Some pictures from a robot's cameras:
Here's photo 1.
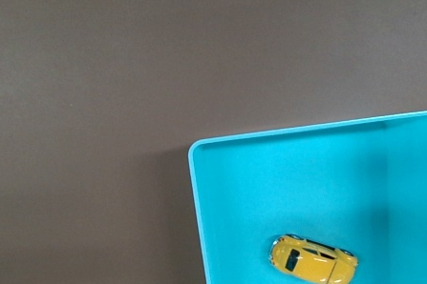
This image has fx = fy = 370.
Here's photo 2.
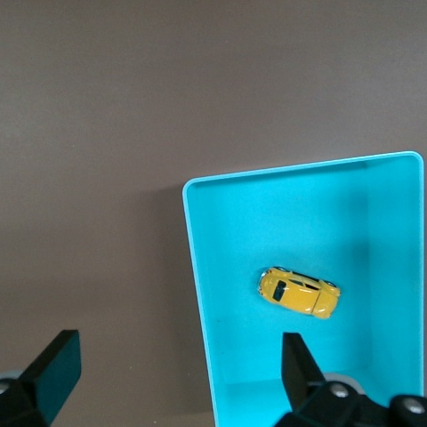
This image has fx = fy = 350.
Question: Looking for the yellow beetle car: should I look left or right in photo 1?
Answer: right

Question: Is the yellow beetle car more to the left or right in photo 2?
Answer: right

